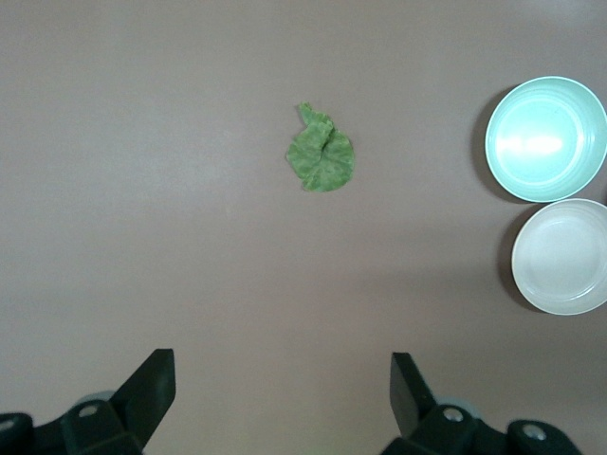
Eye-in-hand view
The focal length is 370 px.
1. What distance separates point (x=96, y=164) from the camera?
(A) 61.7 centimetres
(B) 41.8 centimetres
(A)
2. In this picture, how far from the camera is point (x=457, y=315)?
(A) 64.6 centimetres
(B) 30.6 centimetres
(A)
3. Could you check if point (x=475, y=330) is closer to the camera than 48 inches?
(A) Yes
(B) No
(A)
